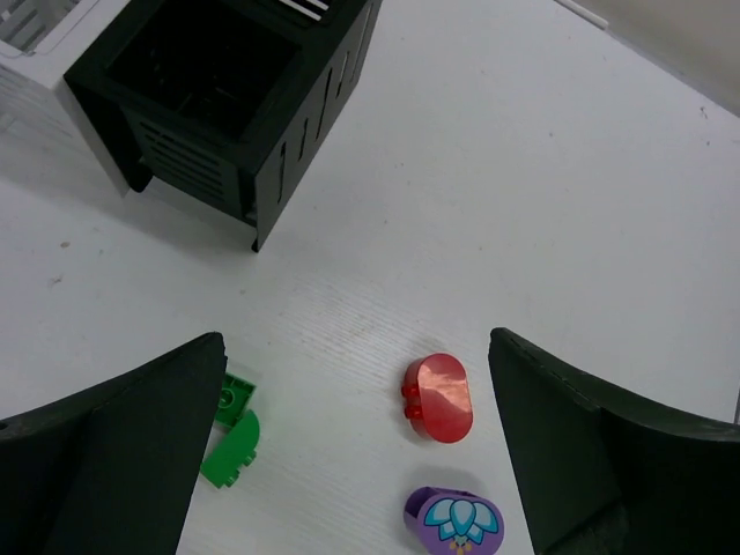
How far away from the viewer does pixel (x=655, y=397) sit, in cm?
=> 40.4
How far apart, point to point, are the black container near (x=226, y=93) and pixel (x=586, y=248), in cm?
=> 34.0
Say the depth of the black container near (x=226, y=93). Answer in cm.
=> 32.8
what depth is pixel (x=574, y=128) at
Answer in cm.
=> 46.4
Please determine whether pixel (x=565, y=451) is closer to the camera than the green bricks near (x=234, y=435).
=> yes
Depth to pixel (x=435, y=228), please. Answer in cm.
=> 39.8
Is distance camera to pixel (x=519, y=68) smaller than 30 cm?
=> no
